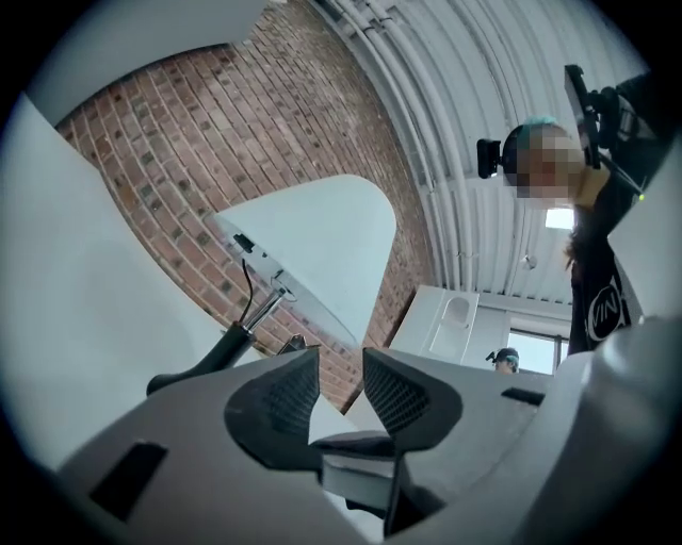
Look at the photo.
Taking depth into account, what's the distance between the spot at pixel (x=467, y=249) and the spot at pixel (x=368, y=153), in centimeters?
Roughly 143.5 centimeters in a straight line.
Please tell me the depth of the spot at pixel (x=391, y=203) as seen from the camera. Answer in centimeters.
About 114.8 centimeters.
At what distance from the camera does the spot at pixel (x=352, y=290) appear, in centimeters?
12.8 centimeters or so.
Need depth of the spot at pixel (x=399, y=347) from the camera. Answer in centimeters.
Roughly 116.4 centimeters.
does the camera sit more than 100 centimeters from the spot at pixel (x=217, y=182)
No
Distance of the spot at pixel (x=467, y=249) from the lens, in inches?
It's roughly 59.2 inches from the lens.
